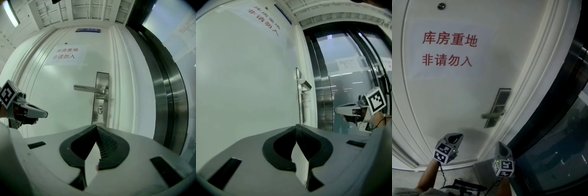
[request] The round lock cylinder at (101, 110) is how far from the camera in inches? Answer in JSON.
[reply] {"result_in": 10.2}
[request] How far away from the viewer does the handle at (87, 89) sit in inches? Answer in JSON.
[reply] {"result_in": 8.6}
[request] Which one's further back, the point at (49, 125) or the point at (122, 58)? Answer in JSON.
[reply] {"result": "point at (122, 58)"}
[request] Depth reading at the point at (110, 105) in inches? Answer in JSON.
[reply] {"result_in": 10.4}
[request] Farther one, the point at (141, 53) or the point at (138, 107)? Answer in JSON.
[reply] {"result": "point at (141, 53)"}
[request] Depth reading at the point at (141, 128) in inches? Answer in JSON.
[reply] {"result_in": 8.7}
